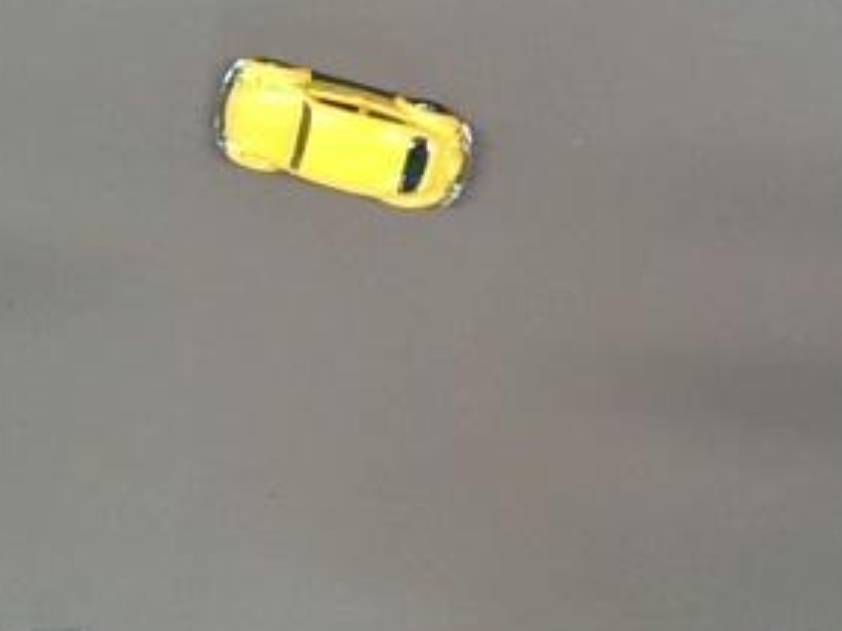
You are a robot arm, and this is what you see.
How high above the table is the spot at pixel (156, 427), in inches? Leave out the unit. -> 0.0
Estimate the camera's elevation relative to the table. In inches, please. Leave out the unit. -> 20.0
